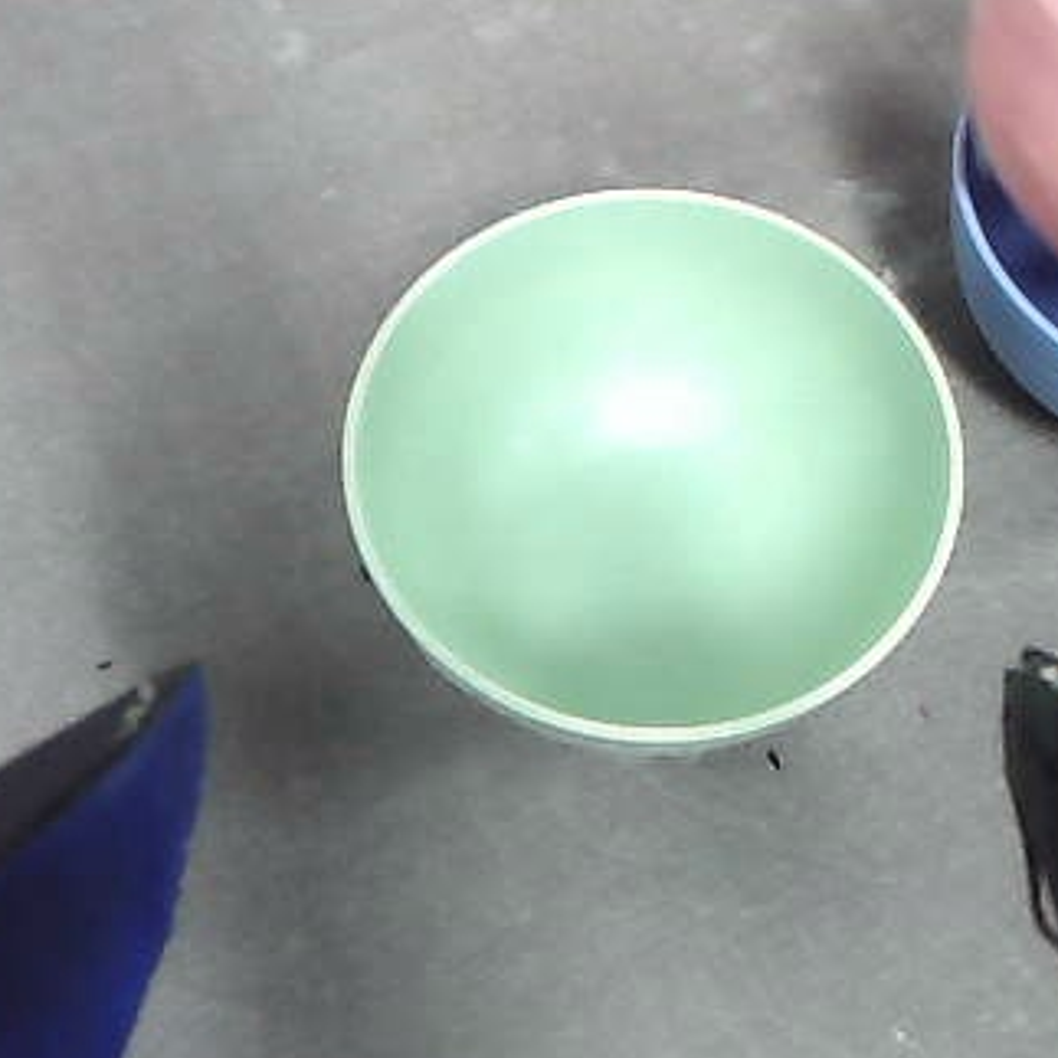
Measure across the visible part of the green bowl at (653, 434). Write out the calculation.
True span: about 14.8 cm
Edges: (345, 470), (961, 470)
Span in pixels = 961 - 345 = 616 px
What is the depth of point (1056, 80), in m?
0.338
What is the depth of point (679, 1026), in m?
0.364
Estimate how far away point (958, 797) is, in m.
0.390
